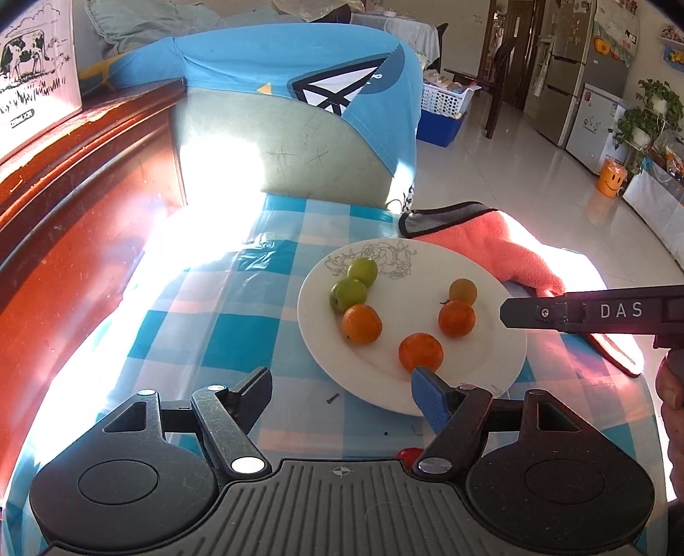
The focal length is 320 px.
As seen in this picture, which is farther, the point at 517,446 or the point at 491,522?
the point at 517,446

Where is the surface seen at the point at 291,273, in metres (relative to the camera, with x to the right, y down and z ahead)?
(-0.050, -0.021, 0.312)

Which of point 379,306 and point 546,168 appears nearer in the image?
point 379,306

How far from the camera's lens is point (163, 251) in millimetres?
326

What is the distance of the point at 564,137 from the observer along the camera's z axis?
2.19 meters

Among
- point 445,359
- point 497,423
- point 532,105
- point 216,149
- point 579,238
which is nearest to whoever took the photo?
point 497,423

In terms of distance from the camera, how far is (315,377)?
0.763 ft

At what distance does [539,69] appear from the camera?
7.699ft

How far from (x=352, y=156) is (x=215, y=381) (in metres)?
0.30

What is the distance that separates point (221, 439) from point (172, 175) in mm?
396

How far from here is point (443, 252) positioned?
1.098 ft

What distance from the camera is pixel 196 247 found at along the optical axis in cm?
33.5

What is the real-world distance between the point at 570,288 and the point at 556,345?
0.205 feet

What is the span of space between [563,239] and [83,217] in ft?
4.97

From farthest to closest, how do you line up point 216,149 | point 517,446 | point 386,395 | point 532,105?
point 532,105
point 216,149
point 386,395
point 517,446

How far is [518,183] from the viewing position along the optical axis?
1444 mm

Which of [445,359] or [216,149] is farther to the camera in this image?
[216,149]

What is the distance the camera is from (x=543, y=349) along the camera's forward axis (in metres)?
0.26

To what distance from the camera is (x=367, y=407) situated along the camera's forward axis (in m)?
0.22

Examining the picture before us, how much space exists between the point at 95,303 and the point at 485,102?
344.9cm

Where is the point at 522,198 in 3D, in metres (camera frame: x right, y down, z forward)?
(0.868, -0.467, 1.315)

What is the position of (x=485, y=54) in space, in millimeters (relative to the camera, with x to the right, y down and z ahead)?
(1972, -3334, 3146)

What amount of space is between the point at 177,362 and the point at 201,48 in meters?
0.36
